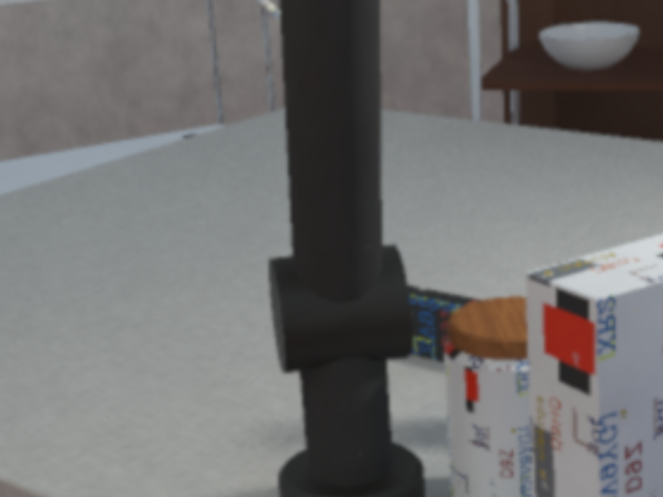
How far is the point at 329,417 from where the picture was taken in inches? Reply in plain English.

About 38 inches from the camera.

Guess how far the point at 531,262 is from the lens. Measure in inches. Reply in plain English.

I'd estimate 59 inches.

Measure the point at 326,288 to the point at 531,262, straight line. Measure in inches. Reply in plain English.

Looks like 24 inches.

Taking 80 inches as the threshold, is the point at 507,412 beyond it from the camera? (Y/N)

N.

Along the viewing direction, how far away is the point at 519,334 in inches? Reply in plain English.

The depth is 37 inches.

